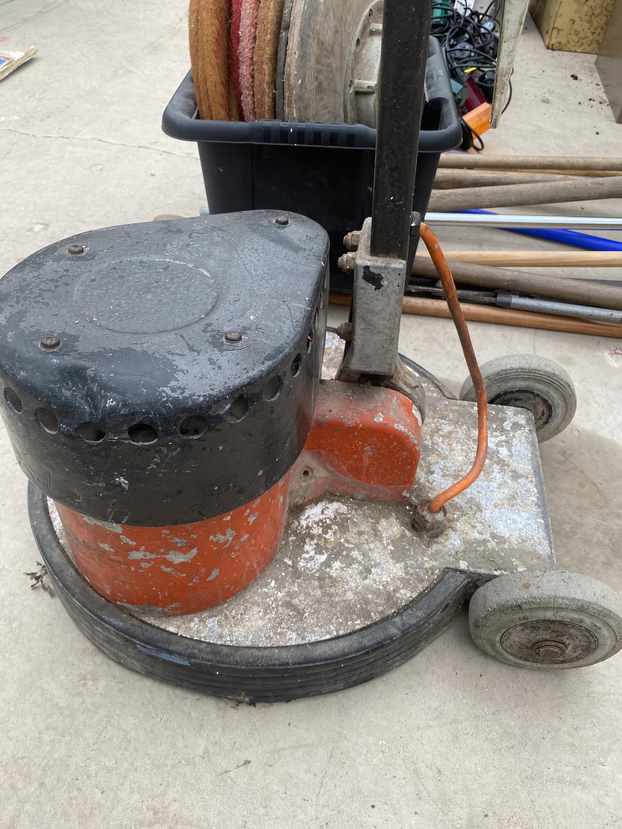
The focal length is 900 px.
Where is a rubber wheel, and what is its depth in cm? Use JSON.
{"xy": [529, 390], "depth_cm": 104.7}
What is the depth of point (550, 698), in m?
0.896
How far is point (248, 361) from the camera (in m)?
0.666
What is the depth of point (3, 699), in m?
0.871
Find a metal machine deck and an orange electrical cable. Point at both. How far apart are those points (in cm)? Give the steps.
Metal machine deck: at (341, 574), depth ≈ 87.9 cm
Orange electrical cable: at (471, 364), depth ≈ 91.1 cm
Gap across the image ≈ 24.5 cm
Depth gap = 91.1 − 87.9 = 3.2 cm
Distance = √(gap across the image² + depth gap²) = √(24.5² + 3.2²) = 24.7 cm
